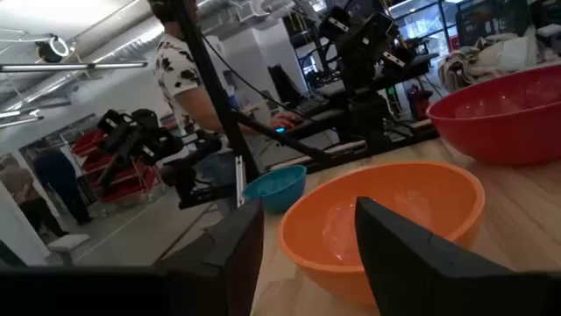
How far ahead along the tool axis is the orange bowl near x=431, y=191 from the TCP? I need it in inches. 7.9
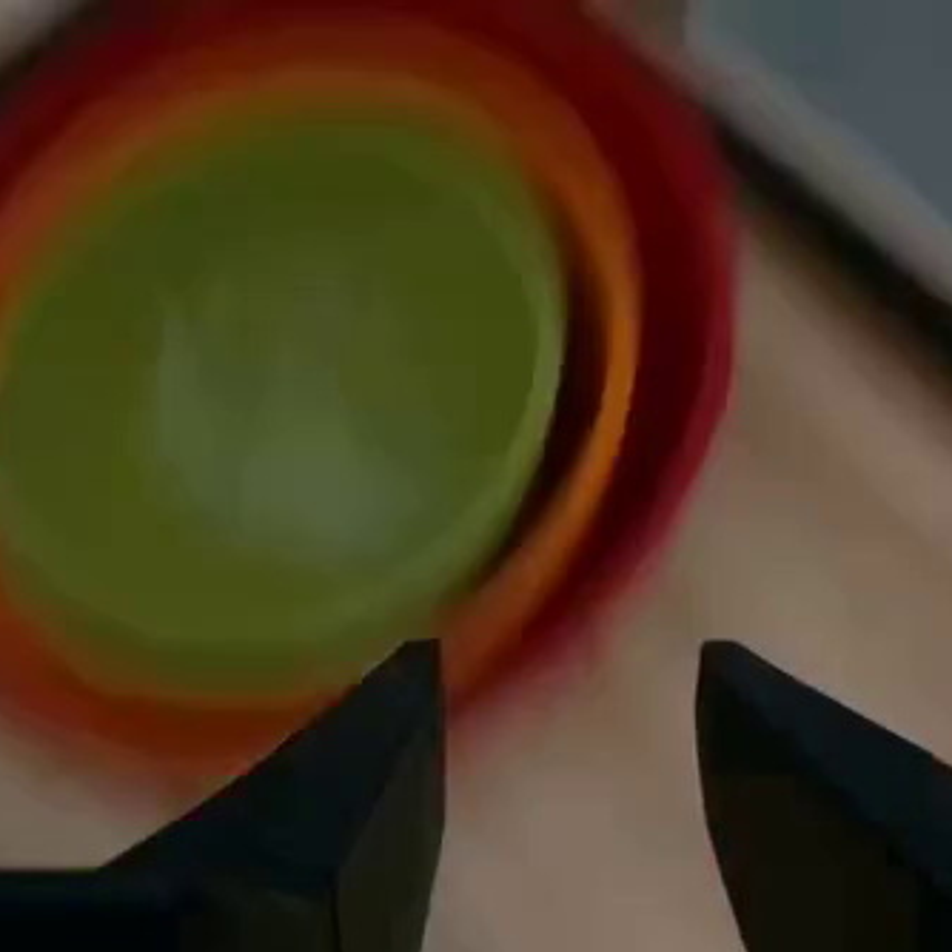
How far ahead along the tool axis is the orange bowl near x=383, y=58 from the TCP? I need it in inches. 9.4
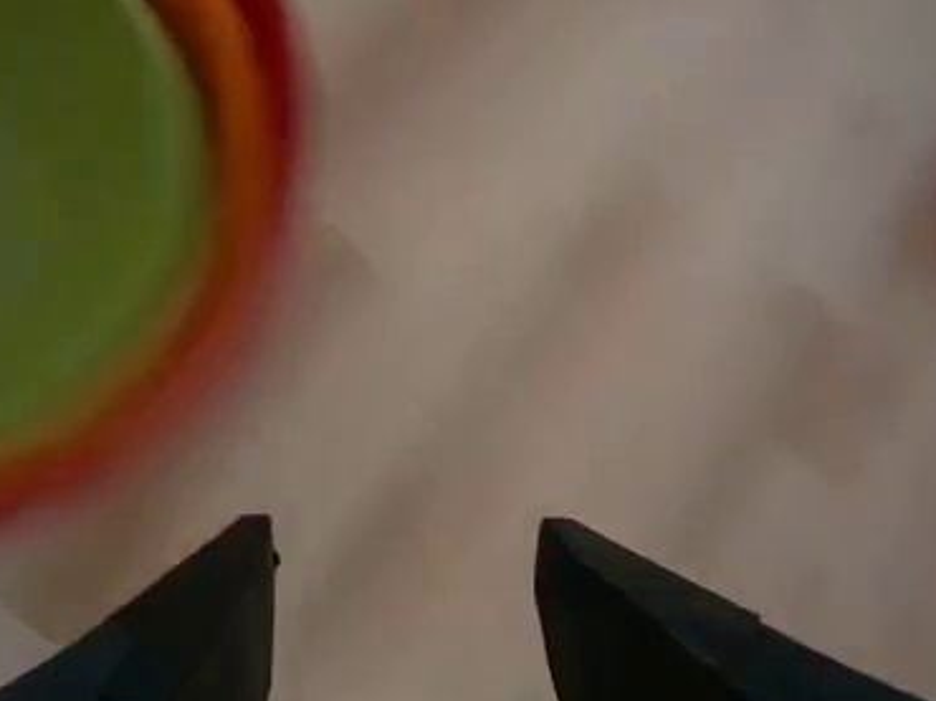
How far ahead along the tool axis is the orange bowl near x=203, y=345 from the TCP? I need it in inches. 5.4
